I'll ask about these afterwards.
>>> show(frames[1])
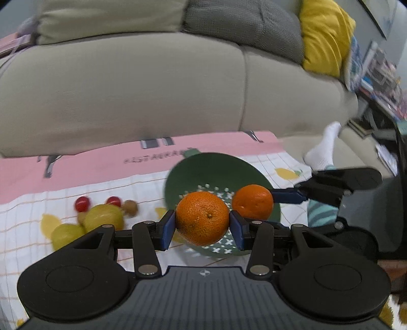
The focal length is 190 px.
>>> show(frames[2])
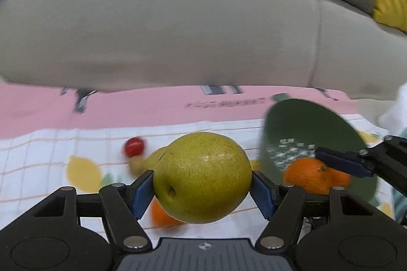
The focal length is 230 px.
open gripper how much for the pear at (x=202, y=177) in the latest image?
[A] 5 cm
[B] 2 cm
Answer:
[A]
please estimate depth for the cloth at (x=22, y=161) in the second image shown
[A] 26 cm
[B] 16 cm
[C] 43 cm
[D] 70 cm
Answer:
[A]
